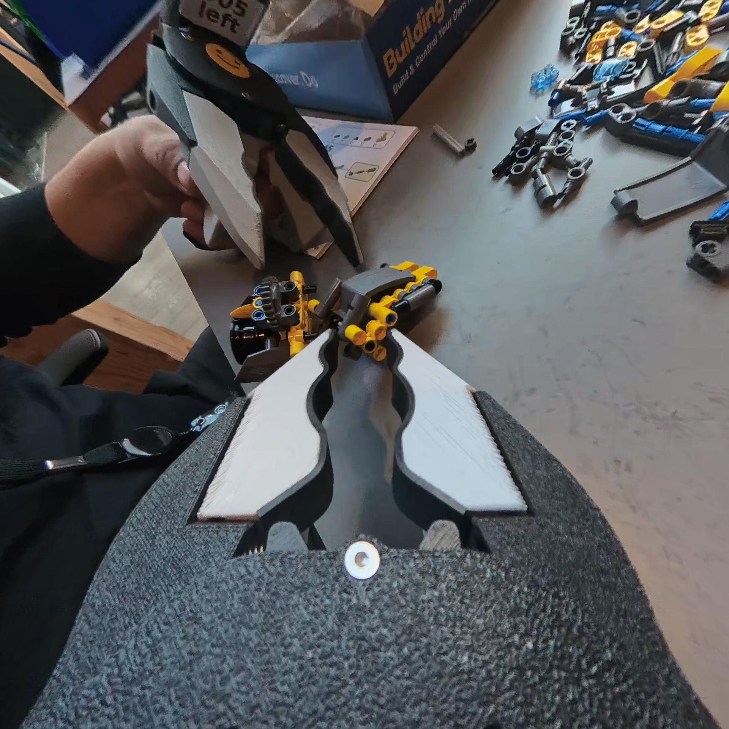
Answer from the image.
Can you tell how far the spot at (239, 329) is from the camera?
Close to 16.4 cm.

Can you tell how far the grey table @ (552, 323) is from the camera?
Close to 14.3 cm.

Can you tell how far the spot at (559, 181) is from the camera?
Close to 16.8 cm.

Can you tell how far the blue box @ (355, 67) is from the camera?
Close to 22.6 cm.

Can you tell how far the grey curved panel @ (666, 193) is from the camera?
Close to 14.0 cm.

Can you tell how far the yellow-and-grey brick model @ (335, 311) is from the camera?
Close to 16.0 cm.

